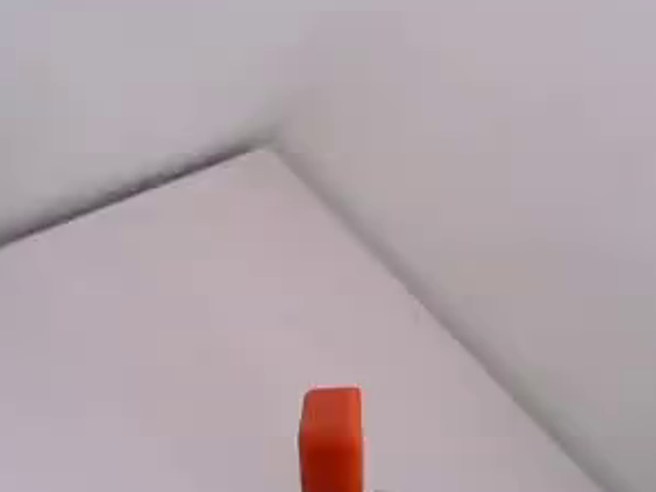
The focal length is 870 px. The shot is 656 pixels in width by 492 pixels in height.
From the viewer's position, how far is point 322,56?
3.153ft

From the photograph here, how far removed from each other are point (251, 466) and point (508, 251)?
0.46 meters

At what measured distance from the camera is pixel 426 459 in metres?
0.79

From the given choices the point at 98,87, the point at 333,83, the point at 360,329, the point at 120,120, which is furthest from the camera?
the point at 333,83

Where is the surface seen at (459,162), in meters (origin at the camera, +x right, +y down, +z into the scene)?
(0.148, -0.093, 0.966)

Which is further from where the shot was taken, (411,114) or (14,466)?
(411,114)

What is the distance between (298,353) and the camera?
762 millimetres

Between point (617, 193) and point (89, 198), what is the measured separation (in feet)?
1.77

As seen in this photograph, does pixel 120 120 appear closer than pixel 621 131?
Yes

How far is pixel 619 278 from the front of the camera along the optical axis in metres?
0.93

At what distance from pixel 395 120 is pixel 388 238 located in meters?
0.14

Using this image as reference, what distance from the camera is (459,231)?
985mm

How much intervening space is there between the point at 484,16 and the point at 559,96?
0.384ft

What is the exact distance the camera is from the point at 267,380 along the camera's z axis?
70.5cm

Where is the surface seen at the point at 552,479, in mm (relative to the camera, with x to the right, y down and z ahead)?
(242, 251, 926)

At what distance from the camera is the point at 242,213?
868 millimetres

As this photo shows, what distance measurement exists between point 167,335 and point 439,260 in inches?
16.89

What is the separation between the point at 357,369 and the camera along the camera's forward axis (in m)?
0.81

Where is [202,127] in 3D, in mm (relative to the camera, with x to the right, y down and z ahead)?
(-117, -111, 816)

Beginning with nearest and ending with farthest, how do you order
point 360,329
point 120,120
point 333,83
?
point 120,120
point 360,329
point 333,83

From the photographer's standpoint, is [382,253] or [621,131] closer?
[621,131]

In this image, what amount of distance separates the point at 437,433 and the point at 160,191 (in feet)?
1.14

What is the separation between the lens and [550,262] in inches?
37.69
